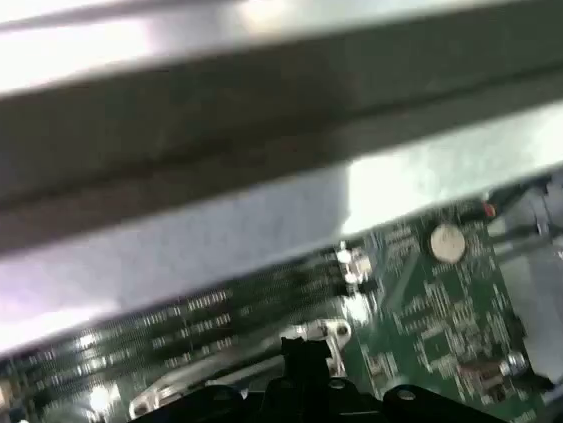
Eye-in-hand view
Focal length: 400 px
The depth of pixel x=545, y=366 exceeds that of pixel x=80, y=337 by 4.1cm.
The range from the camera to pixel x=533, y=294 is 20.1cm.
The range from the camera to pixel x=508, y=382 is 18.9cm.
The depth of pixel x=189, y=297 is 16.5cm.
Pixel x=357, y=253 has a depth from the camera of 18.2cm.
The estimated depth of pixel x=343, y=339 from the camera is 17.6cm.
